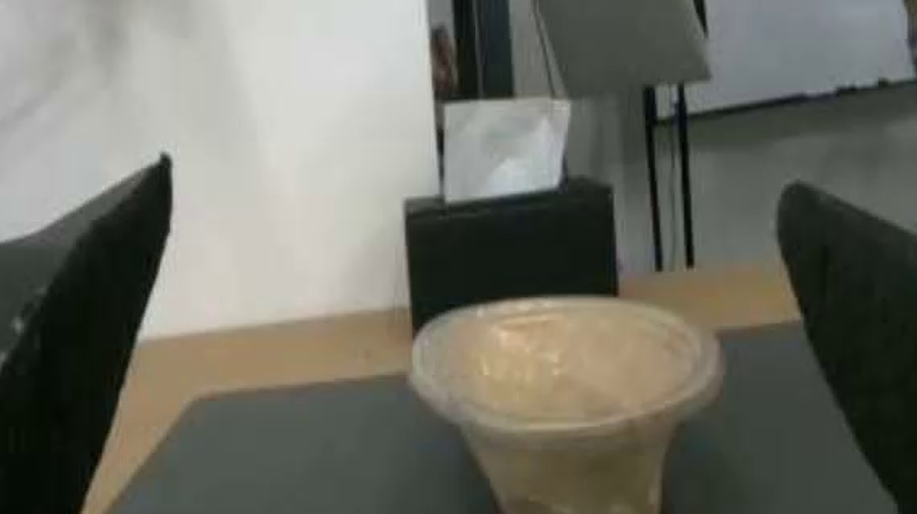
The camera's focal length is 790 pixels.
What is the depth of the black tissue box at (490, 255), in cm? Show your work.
Real size: about 19.4 cm
Edges: (408, 265), (614, 240)
Apparent size = sqrt((614 - 408)^2 + (265 - 240)^2) = 208 px
Depth = focal length * real size / apparent size = 790 * 19.4 / 208 = 73.7 cm
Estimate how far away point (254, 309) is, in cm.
90.9
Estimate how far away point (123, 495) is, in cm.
50.2
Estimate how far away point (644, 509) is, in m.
0.35
